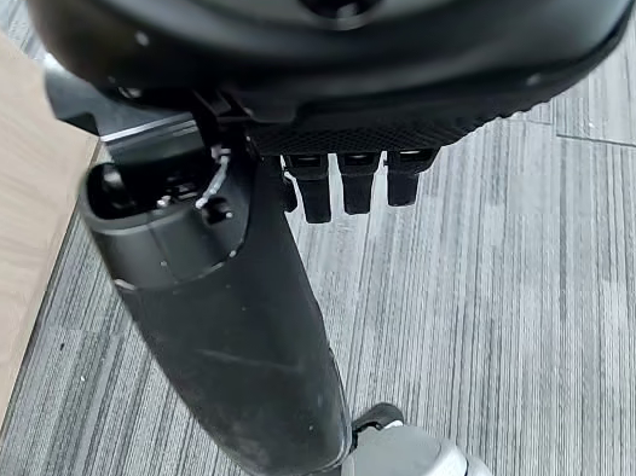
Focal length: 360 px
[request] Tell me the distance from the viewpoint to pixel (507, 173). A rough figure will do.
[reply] 0.64 m
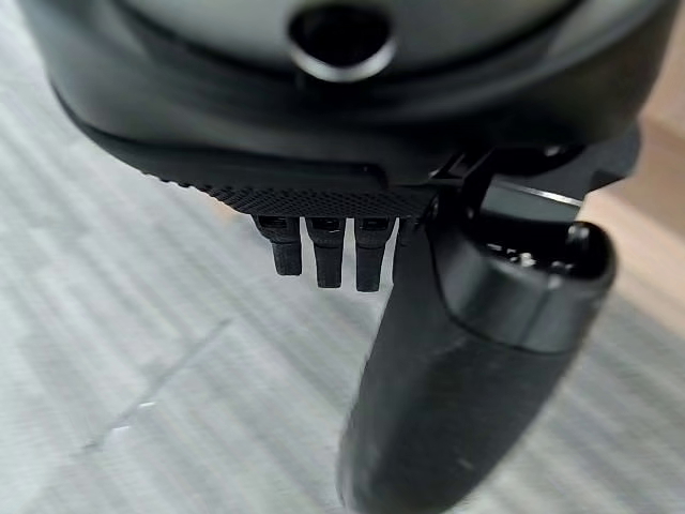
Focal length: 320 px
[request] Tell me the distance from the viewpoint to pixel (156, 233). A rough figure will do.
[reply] 0.66 m
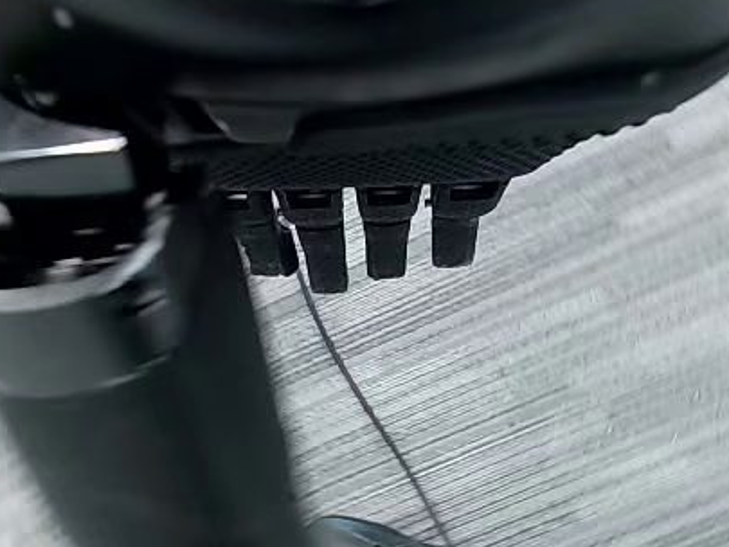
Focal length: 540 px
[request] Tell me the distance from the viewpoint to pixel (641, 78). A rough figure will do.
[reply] 0.06 m
